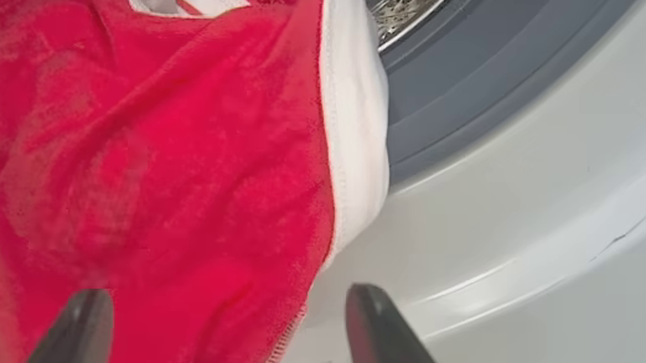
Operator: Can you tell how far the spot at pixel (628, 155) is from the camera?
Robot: about 27.1 centimetres
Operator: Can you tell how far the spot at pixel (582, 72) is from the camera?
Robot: about 26.4 centimetres
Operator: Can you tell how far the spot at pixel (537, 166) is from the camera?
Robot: about 27.9 centimetres
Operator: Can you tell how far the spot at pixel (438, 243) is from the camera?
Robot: about 29.0 centimetres
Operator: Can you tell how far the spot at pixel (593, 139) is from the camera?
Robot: about 27.3 centimetres
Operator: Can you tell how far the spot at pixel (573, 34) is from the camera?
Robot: about 25.8 centimetres
